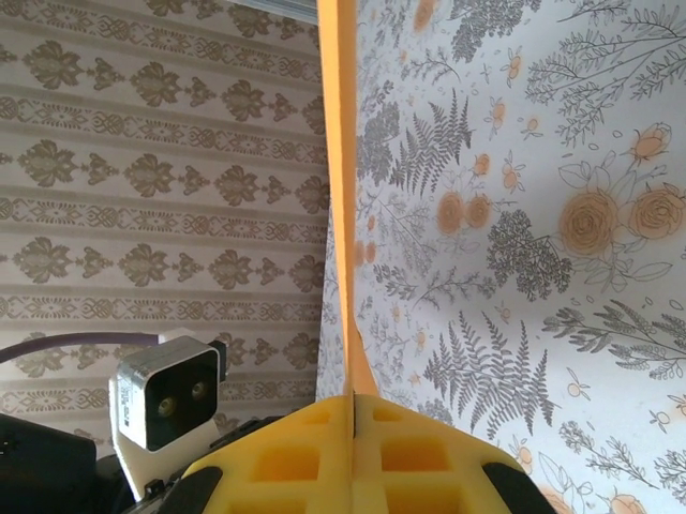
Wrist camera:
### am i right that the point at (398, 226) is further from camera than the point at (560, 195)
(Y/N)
Y

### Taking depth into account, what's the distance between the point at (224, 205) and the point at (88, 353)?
12.3 inches

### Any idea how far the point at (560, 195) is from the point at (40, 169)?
26.8 inches

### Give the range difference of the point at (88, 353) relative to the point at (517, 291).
13.0 inches

